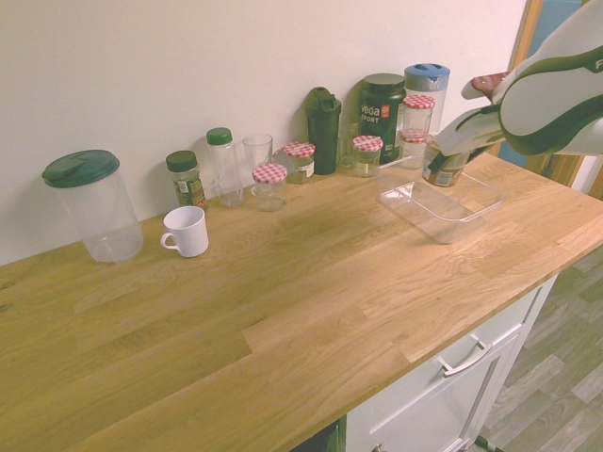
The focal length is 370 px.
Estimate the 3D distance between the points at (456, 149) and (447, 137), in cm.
2.4
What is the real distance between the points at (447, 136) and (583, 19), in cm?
19.8
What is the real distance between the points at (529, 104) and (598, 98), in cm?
6.0
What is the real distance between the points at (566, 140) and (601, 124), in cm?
3.6
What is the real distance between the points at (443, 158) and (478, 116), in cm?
13.8
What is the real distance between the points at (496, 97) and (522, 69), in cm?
4.9
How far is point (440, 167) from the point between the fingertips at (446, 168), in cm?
5.0
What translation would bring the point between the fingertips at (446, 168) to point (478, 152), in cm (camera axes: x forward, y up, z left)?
-3.9, 2.3, -4.3
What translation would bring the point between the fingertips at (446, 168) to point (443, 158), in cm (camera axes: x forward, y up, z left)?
-5.8, 0.8, 2.7
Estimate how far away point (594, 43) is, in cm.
41.7
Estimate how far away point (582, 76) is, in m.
0.354
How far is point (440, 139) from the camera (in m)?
0.574
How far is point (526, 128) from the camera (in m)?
0.400
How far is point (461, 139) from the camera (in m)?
0.544
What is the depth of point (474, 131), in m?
0.528
